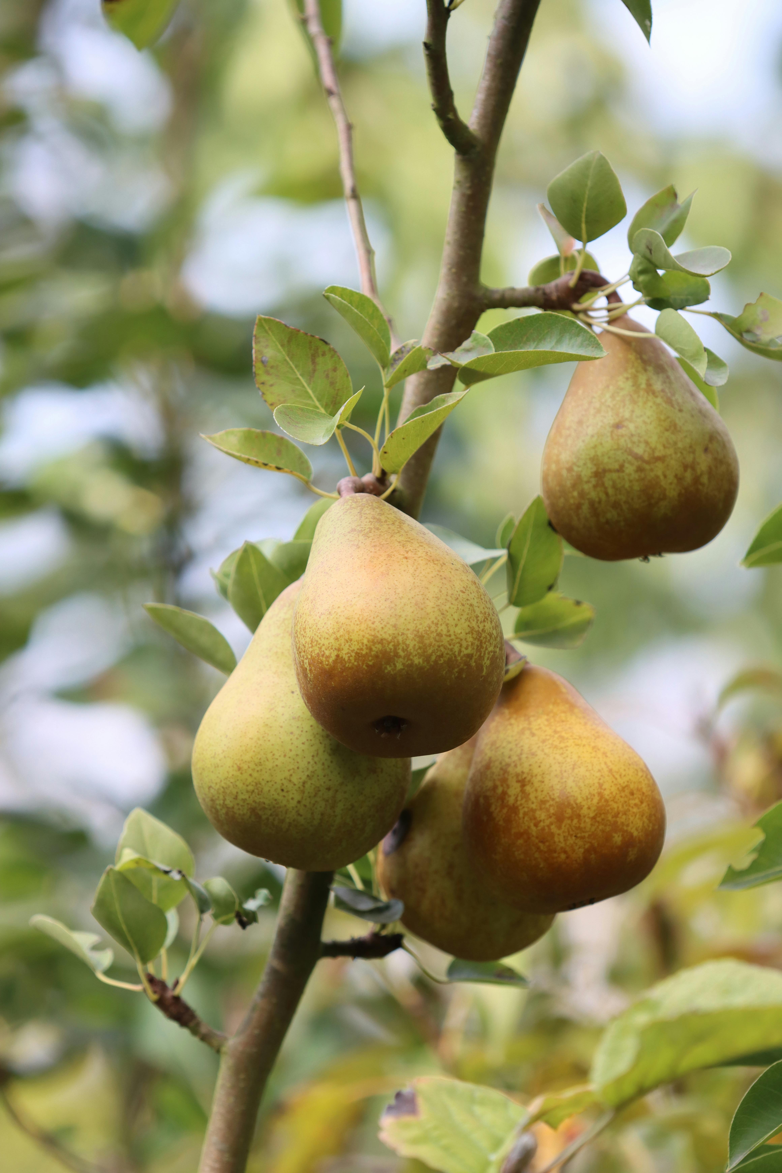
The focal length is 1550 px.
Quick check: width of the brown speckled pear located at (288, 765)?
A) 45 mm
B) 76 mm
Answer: B)
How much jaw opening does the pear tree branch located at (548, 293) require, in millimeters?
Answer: 10 mm
